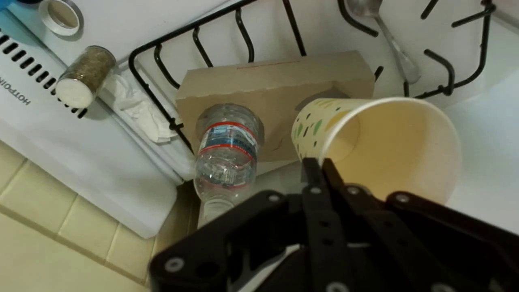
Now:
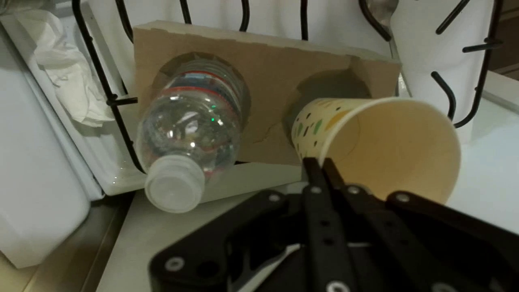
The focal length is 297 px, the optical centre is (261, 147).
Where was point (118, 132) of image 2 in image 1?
[182, 141]
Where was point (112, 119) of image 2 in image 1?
[175, 134]
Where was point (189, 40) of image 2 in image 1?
[212, 98]
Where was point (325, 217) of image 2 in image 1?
on the gripper
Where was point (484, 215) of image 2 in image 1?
[486, 164]
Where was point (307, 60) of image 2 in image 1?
[297, 92]
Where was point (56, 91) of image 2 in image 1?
[135, 122]
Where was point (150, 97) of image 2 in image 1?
[196, 136]
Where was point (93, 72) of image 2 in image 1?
[154, 105]
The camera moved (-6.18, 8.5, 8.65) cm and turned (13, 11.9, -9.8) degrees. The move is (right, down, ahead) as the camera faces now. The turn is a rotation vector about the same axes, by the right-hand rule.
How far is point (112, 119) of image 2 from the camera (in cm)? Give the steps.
Same point in image 1: (175, 134)
Lens distortion: small
With the camera's turn undone = (175, 134) rotated by (-13, -11.9, 9.8) degrees = (99, 182)
Disparity in y = 182 - 119 = 63 px
Pixels from centre = 182 - 147 = 35 px
Depth = (focal length * move down - pixels from centre * move ahead) / disparity = (297 * 8.5 - 35 * 8.65) / 63 = (2524.5 - 302.75) / 63 = 2221.75 / 63 = 35.3 cm
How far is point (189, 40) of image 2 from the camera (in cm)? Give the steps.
Same point in image 1: (212, 98)
Lens distortion: small
With the camera's turn undone = (212, 98) rotated by (-13, -11.9, 9.8) degrees = (151, 152)
Disparity in y = 152 - 40 = 112 px
Pixels from centre = 152 - 147 = 5 px
Depth = (focal length * move down - pixels from centre * move ahead) / disparity = (297 * 8.5 - 5 * 8.65) / 112 = (2524.5 - 43.25) / 112 = 2481.25 / 112 = 22.2 cm
